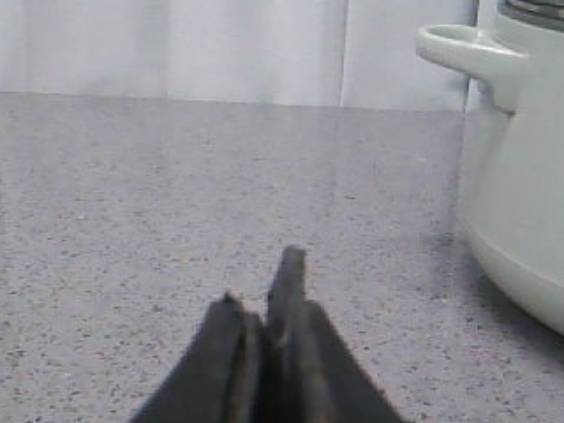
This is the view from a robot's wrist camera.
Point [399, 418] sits 8cm from the camera.
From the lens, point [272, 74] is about 79cm away.
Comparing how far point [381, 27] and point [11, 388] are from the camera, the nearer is point [11, 388].
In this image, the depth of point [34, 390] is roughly 32cm.
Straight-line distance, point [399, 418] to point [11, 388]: 26cm.
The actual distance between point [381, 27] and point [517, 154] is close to 44cm.
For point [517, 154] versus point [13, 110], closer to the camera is point [517, 154].
